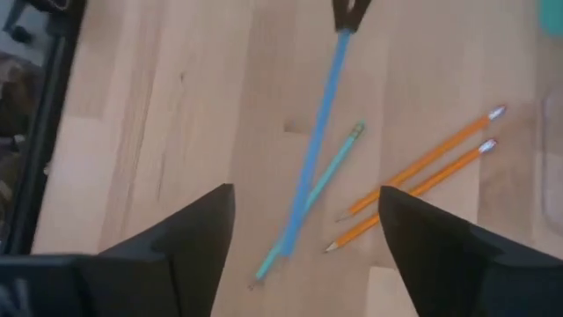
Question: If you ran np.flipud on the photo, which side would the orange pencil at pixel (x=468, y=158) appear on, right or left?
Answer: right

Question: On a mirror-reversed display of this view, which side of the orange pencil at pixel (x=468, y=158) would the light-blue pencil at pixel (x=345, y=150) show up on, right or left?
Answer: right

